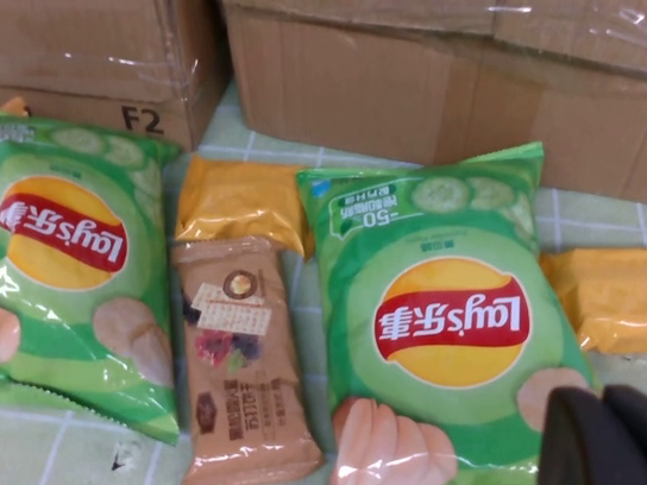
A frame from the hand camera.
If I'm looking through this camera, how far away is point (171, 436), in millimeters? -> The z-distance from the camera to point (171, 436) is 326 mm.
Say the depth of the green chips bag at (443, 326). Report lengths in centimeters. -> The green chips bag at (443, 326) lies at roughly 31.6 cm from the camera.
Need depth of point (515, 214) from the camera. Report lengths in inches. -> In camera coordinates, point (515, 214) has a depth of 13.9 in.
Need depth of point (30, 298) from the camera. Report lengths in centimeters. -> In this image, the depth of point (30, 298) is roughly 31.9 cm.
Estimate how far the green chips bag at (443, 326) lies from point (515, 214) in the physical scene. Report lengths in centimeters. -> Measured point to point, point (515, 214) and the green chips bag at (443, 326) are 7.4 cm apart.
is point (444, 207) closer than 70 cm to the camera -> Yes.
